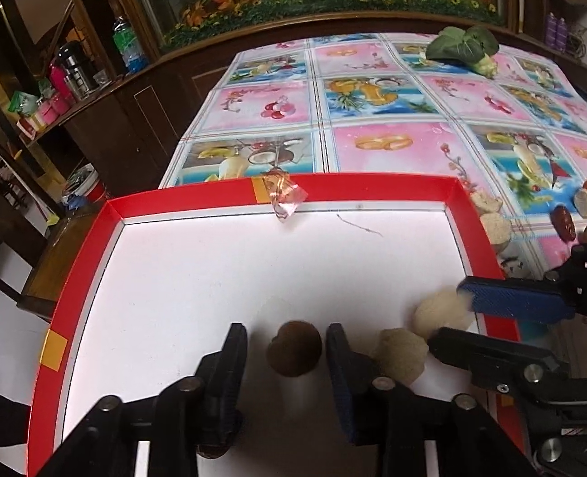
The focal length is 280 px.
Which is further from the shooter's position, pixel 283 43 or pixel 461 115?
pixel 283 43

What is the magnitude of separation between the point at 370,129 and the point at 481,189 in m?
0.118

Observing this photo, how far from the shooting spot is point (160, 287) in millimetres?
163

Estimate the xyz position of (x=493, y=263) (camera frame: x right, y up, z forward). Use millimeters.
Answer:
(103, -11, 117)

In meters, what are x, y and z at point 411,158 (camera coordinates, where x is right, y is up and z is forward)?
(0.099, 0.069, 0.215)

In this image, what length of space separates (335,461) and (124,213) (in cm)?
22.1

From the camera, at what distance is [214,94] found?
0.351 meters

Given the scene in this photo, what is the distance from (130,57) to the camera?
0.935 m

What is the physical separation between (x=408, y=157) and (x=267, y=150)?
0.126 metres

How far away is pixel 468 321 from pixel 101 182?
1790mm

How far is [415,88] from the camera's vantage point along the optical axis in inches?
11.79

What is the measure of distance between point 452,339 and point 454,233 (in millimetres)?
91

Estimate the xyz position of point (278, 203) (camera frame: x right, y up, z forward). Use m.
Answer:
(-0.009, 0.020, 0.161)

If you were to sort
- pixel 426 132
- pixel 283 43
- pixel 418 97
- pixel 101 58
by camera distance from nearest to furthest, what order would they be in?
pixel 426 132
pixel 418 97
pixel 283 43
pixel 101 58

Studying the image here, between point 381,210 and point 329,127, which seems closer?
point 381,210

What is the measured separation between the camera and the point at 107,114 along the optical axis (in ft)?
3.371

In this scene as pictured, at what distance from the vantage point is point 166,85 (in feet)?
3.577

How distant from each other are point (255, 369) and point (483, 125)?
310mm

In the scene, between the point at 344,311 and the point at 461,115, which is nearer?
the point at 344,311

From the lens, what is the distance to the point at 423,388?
10.5cm

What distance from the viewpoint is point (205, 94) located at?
1.164 m

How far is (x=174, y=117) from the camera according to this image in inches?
48.50

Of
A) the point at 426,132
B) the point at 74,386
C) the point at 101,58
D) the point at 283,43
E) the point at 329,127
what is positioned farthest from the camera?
the point at 101,58
